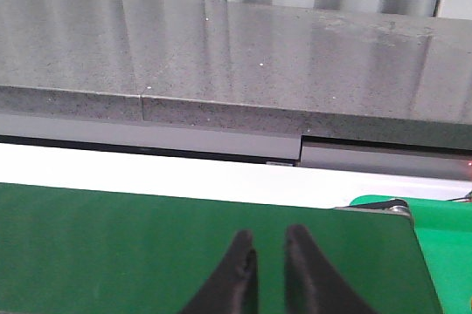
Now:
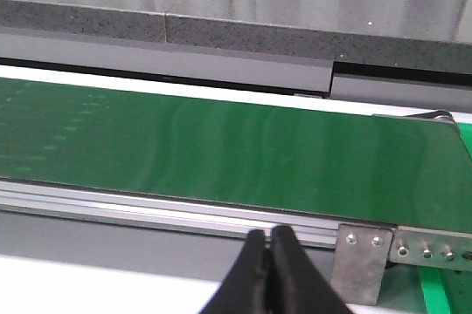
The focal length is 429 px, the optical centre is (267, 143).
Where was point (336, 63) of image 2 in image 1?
[303, 136]
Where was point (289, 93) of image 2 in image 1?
[261, 162]
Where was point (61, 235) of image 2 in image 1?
out of view
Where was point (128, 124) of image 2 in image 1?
[108, 234]
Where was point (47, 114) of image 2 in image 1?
[30, 227]
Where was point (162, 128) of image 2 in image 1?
[139, 238]
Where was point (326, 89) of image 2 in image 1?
[296, 157]
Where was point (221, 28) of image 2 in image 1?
[195, 107]
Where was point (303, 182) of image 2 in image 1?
[270, 297]
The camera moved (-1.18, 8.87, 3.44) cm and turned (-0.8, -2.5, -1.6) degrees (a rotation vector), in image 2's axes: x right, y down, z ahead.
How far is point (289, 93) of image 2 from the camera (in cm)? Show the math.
Match in image 1: (261, 162)
Lens distortion: small
Corrected for the turn = (261, 162) rotated by (0.8, 2.5, 1.6) degrees = (279, 156)
Shift in y = 156 − 93 = 63 px
Pixels from centre = 156 − 143 = 13 px
Depth = (focal length × move down − pixels from centre × move ahead) ÷ shift = (429 × 8.87 − 13 × 3.44) ÷ 63 = (3805.23 − 44.72) ÷ 63 = 3760.51 ÷ 63 = 59.7 cm
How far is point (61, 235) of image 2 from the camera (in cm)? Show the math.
Match in image 1: out of view, so can't triangulate
Estimated depth ≈ 34.5 cm
